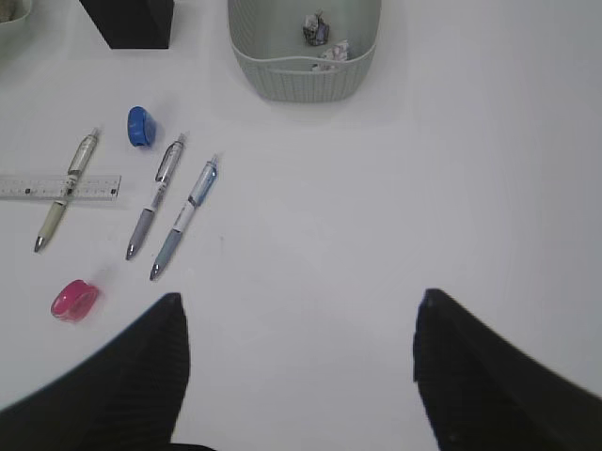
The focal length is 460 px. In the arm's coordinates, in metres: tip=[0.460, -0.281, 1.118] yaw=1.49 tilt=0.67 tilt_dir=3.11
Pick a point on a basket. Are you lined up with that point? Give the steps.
Basket: pixel (278, 70)
Where the gripper would land if lowered straight down: (307, 314)
Error right in the image: about -0.024 m
Error up in the image: about 0.237 m
Image right, in the arm's axes = (cos(yaw), sin(yaw)) = (cos(1.49), sin(1.49)) = (0.081, 0.997)
Image up, in the arm's axes = (-sin(yaw), cos(yaw)) = (-0.997, 0.081)
Move = error right * image right + error up * image up = -0.024 * (0.081, 0.997) + 0.237 * (-0.997, 0.081) = (-0.238, -0.005) m
Target = tip + move = (0.460, -0.281) + (-0.238, -0.005) = (0.222, -0.286) m
Length of the move = sqrt((-0.238)^2 + (-0.005)^2) = 0.238 m
Lined up (within 0.02 m)? 0.238 >= 0.02, so no
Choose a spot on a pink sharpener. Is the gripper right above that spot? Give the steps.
Pink sharpener: pixel (76, 300)
Where the gripper would land if lowered straight down: (307, 314)
Error right in the image: about -0.219 m
Error up in the image: about 0.017 m
Image right, in the arm's axes = (cos(yaw), sin(yaw)) = (cos(1.49), sin(1.49)) = (0.081, 0.997)
Image up, in the arm's axes = (-sin(yaw), cos(yaw)) = (-0.997, 0.081)
Move = error right * image right + error up * image up = -0.219 * (0.081, 0.997) + 0.017 * (-0.997, 0.081) = (-0.035, -0.217) m
Target = tip + move = (0.460, -0.281) + (-0.035, -0.217) = (0.425, -0.498) m
Length of the move = sqrt((-0.035)^2 + (-0.217)^2) = 0.220 m
Lined up (within 0.02 m)? 0.220 >= 0.02, so no
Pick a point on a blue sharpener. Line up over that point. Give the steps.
Blue sharpener: pixel (141, 122)
Where the gripper would land if lowered straight down: (307, 314)
Error right in the image: about -0.174 m
Error up in the image: about 0.204 m
Image right, in the arm's axes = (cos(yaw), sin(yaw)) = (cos(1.49), sin(1.49)) = (0.081, 0.997)
Image up, in the arm's axes = (-sin(yaw), cos(yaw)) = (-0.997, 0.081)
Move = error right * image right + error up * image up = -0.174 * (0.081, 0.997) + 0.204 * (-0.997, 0.081) = (-0.217, -0.157) m
Target = tip + move = (0.460, -0.281) + (-0.217, -0.157) = (0.243, -0.438) m
Length of the move = sqrt((-0.217)^2 + (-0.157)^2) = 0.268 m
Lined up to begin with (within 0.02 m)? 0.268 >= 0.02, so no
